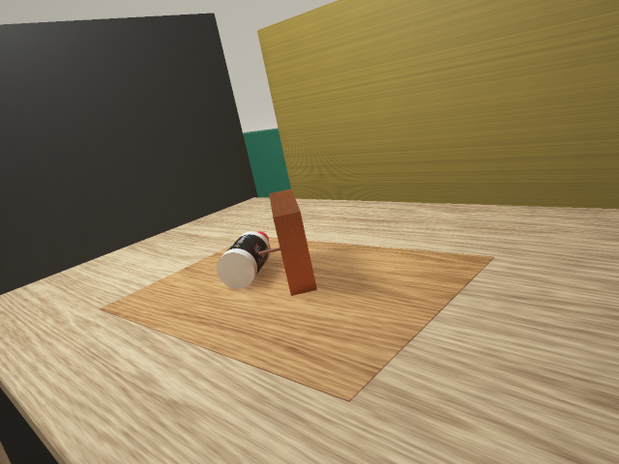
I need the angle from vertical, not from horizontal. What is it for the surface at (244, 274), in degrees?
0
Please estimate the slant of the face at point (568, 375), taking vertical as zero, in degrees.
90
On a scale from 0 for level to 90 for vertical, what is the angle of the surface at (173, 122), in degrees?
90
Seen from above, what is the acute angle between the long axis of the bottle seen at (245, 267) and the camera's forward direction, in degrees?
14
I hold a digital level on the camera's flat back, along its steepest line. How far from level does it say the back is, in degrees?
73
